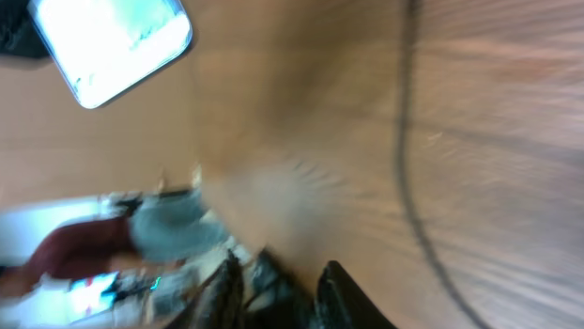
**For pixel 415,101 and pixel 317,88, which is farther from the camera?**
pixel 317,88

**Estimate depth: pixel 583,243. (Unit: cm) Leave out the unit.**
20.5

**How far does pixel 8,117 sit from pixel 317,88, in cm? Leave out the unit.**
66.1

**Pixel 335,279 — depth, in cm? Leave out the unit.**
8.0

